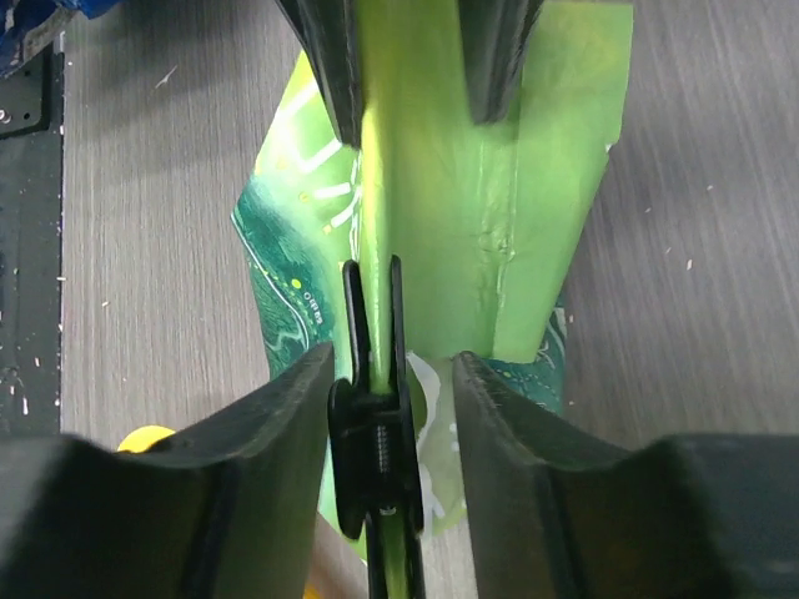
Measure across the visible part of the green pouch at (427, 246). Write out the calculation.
True size ≈ 12.8 cm
Edges: (236, 206), (564, 276)
Size in the image = √((564 − 236)² + (276 − 206)²) = 335 px
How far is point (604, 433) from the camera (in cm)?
28.1
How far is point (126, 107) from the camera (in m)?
0.40
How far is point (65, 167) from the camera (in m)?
0.40
